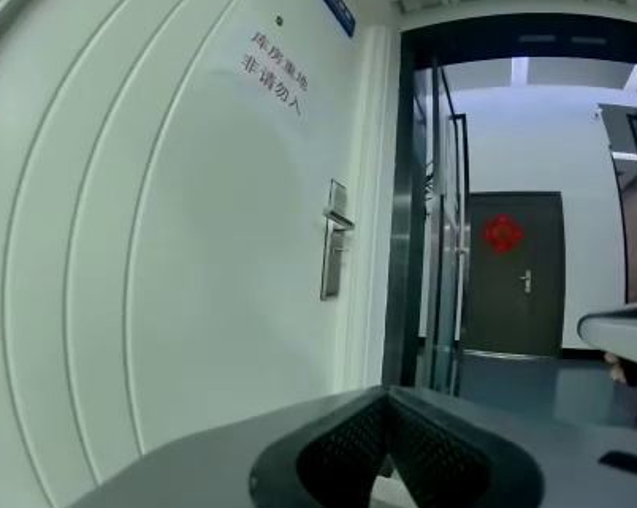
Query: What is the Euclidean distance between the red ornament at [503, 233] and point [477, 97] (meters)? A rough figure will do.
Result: 2.51 m
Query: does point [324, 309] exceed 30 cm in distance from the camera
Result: Yes
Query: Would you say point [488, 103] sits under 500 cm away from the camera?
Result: Yes
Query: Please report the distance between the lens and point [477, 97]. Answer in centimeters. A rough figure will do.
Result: 309 cm
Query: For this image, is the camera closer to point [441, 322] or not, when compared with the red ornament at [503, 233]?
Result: Yes
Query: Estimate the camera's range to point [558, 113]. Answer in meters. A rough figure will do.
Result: 2.27 m
